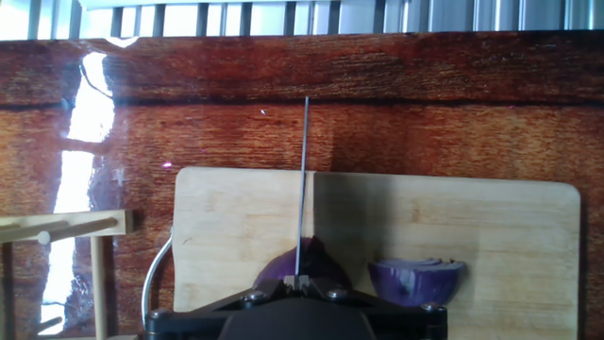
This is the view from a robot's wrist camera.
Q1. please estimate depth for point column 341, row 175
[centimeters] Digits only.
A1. 36.0

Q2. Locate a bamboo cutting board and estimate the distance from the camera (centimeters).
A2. column 236, row 222, 36.1cm

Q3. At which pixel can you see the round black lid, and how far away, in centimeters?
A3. no round black lid visible

